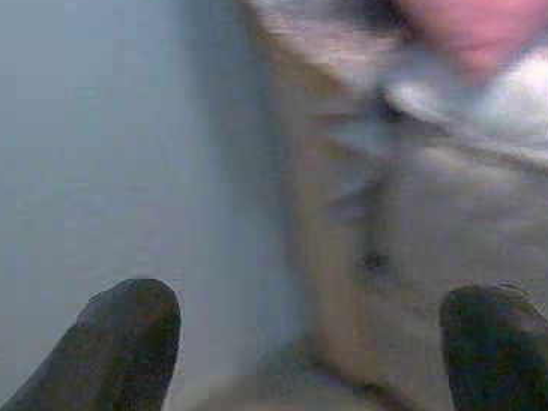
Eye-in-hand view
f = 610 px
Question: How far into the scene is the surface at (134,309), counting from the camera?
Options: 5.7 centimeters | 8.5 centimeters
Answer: 8.5 centimeters

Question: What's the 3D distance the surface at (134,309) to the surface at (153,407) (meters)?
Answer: 0.015 meters

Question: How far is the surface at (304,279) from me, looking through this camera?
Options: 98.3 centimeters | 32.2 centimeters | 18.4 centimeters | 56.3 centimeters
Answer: 98.3 centimeters

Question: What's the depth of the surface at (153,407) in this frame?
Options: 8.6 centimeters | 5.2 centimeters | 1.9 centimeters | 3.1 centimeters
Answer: 8.6 centimeters

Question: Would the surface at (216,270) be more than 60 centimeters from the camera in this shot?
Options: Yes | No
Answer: Yes

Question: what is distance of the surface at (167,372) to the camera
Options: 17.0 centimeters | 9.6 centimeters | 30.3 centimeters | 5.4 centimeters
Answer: 9.6 centimeters

